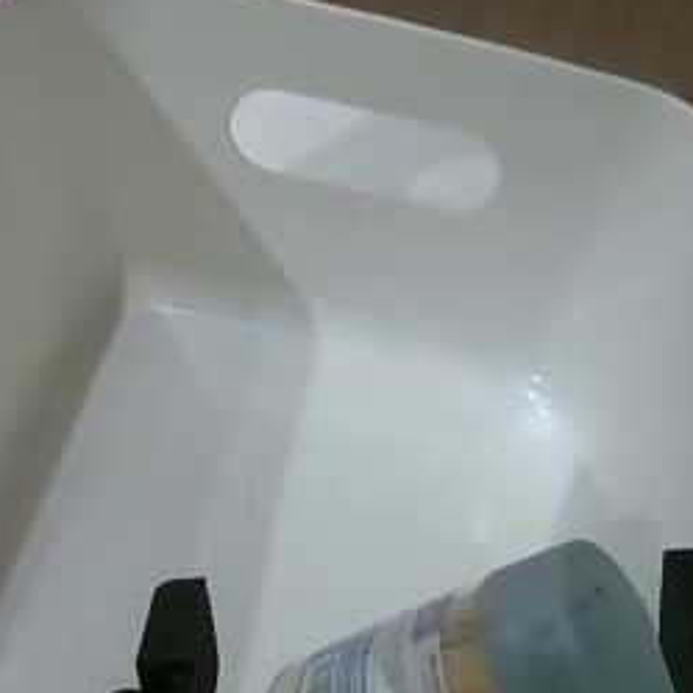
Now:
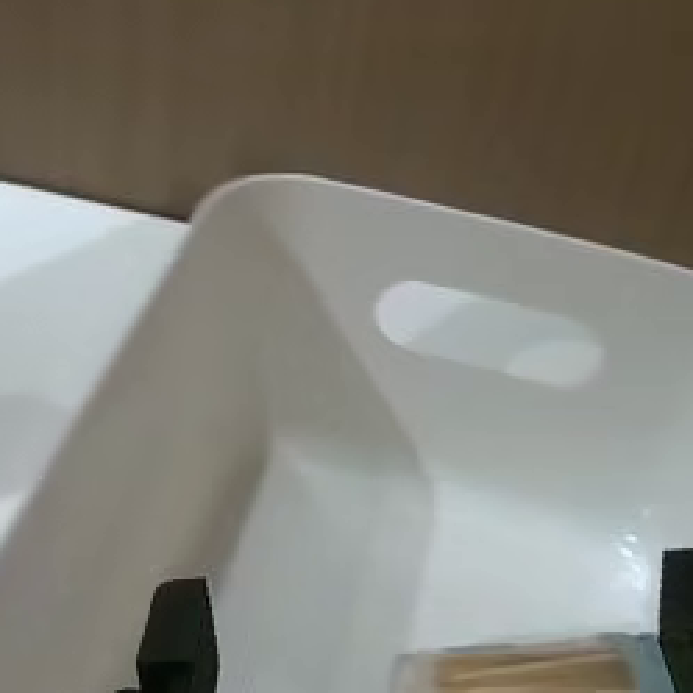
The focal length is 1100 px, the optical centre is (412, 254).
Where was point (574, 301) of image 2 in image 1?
[465, 113]
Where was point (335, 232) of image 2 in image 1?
[175, 33]
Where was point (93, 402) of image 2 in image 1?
out of view
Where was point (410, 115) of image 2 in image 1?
out of view
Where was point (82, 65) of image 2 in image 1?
out of view
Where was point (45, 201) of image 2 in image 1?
out of view
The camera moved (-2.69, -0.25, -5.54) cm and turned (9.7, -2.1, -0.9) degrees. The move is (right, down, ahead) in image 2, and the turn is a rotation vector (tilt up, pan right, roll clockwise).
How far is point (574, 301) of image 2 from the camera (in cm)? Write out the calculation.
Same point in image 1: (465, 113)
Lens distortion: small
Without the rotation = (465, 113) rotated by (-9.7, 2.1, 0.9) degrees = (506, 301)
Disparity in x = 506 - 574 = -68 px
Pixels from centre = 506 - 412 = 94 px
Depth = (focal length * move right - pixels from centre * move ahead) / disparity = (1100 * (-2.69) - 94 * (-5.54)) / (-68) = (-2959 - (-520.76)) / (-68) = -2438.24 / (-68) = 35.9 cm
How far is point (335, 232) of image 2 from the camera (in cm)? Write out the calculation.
Same point in image 1: (175, 33)
Lens distortion: small
Without the rotation = (175, 33) rotated by (-9.7, 2.1, 0.9) degrees = (223, 220)
Disparity in x = 223 - 335 = -112 px
Pixels from centre = 223 - 412 = -189 px
Depth = (focal length * move right - pixels from centre * move ahead) / disparity = (1100 * (-2.69) - (-189) * (-5.54)) / (-112) = (-2959 - 1047.06) / (-112) = -4006.06 / (-112) = 35.8 cm
